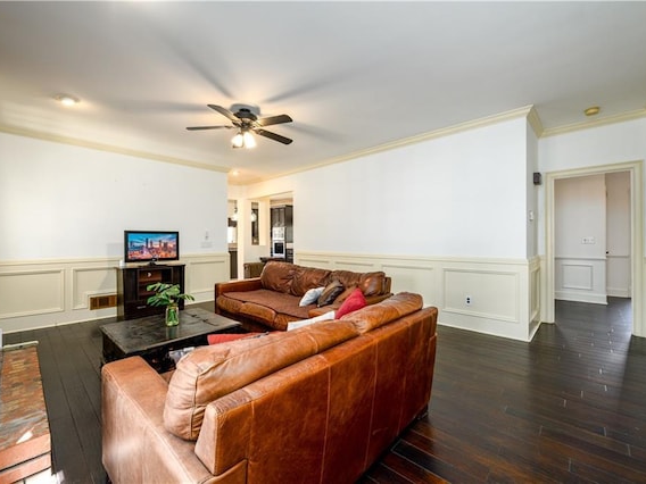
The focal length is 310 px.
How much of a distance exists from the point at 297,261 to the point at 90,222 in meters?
3.61

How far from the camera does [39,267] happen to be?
13.5ft

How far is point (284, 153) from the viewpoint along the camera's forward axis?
536 centimetres

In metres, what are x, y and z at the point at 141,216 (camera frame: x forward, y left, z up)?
(5.07, 3.03, 0.43)

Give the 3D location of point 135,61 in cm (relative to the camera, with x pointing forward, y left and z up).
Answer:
(255, 157, 151)

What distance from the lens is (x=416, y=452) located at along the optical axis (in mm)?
1806

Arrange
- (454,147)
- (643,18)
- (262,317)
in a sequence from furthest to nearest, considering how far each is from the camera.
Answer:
(454,147) > (262,317) > (643,18)

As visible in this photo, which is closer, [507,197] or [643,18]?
[643,18]

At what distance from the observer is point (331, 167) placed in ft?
19.0

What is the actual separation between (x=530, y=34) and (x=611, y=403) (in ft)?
9.16

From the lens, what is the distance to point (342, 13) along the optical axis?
2.06 meters

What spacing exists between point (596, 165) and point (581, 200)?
2509 mm

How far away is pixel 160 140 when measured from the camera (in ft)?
15.1

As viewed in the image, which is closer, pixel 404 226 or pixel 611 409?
pixel 611 409

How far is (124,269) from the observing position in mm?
4318

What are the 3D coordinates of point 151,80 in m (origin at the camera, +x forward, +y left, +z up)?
(2.83, 1.60, 1.51)

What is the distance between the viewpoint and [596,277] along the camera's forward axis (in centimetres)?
581

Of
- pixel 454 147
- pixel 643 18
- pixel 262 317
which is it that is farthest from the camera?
pixel 454 147

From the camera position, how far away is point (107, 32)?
219 cm

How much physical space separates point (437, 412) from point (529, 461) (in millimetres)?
568

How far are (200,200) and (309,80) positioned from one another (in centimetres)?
376

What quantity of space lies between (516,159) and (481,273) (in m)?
1.44

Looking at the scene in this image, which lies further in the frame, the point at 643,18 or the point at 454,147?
the point at 454,147
